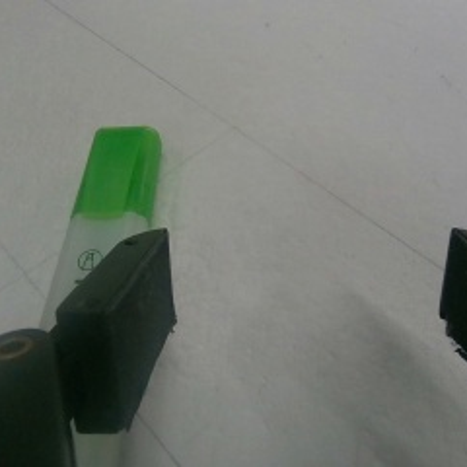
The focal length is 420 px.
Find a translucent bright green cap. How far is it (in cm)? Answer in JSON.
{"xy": [117, 191], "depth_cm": 13.7}
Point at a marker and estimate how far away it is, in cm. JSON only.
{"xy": [111, 216], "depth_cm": 13.2}
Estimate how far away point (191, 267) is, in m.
0.138
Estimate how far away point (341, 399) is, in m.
0.115
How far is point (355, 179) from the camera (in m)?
0.158
